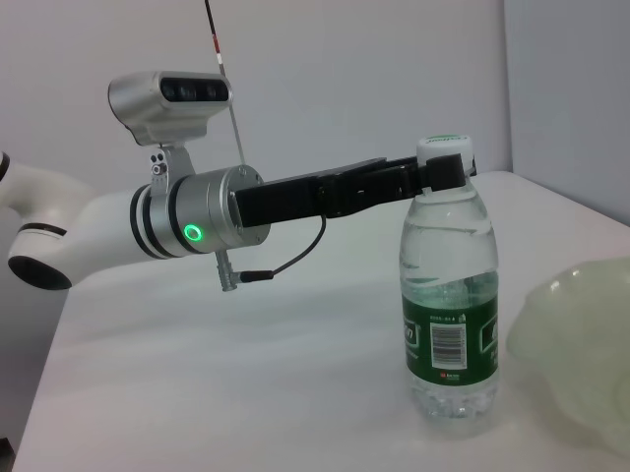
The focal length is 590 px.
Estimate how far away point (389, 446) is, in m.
0.39
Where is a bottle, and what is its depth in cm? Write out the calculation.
Position in the image: (449, 260)
Edges: (448, 135), (448, 422)
Span in the image = 422 - 135 = 287 px
Real span: about 18.6 cm
Depth = focal length * real span / span in the image = 590 * 18.6 / 287 = 38.2 cm
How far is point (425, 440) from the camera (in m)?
0.39
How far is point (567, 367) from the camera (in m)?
0.41
